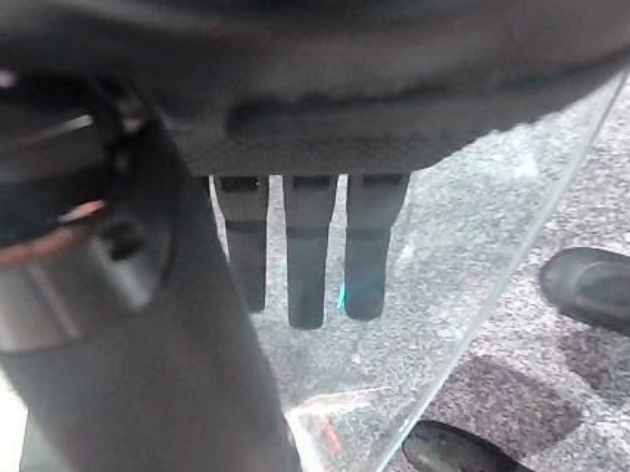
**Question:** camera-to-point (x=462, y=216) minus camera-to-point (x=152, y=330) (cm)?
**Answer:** 49.9

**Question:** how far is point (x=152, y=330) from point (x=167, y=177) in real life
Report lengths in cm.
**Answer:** 2.1

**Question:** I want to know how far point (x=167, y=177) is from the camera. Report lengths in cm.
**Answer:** 6.1

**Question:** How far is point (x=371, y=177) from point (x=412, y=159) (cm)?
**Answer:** 2.8

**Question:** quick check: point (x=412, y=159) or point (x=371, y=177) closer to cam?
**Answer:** point (x=412, y=159)

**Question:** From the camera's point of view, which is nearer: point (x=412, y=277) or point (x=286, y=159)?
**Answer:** point (x=286, y=159)

